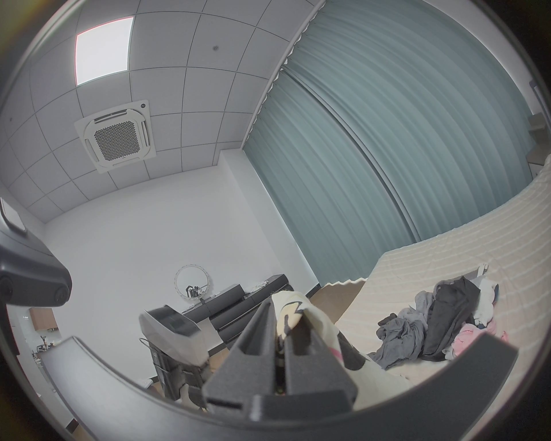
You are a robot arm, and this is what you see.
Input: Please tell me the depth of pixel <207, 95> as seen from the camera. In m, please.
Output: 1.44
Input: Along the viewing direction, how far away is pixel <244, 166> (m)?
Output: 2.58
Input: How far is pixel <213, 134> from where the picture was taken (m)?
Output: 2.10
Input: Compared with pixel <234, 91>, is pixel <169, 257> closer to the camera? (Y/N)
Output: N.
